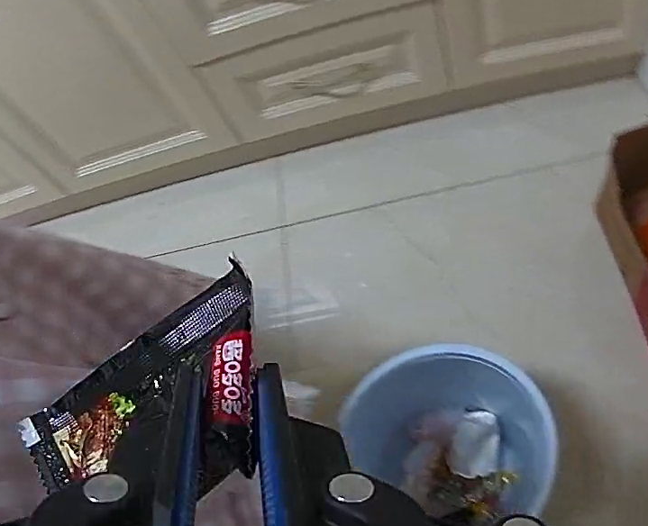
(1) Determine whether pixel (255, 226) is located at a distance greater than 0.6 m from the camera. Write 1 for yes and 0 for no.
Solution: 1
(2) What distance separates pixel (237, 103) from the camera in metres? Leave out the unit.
Solution: 0.936
(3) what is distance of pixel (330, 393) to the camera
Measure in metres. Leave out the unit.
Solution: 0.881
